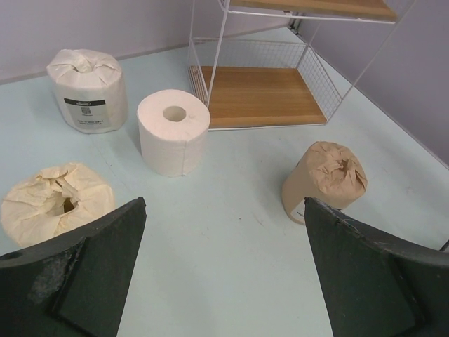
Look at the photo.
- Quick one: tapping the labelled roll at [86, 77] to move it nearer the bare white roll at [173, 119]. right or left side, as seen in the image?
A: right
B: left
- B
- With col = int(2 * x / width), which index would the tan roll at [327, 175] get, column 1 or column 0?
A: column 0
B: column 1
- B
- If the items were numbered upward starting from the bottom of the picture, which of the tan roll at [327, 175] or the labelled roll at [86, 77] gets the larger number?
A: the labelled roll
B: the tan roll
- A
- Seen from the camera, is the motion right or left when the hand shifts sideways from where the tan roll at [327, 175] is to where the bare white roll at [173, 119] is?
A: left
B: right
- A
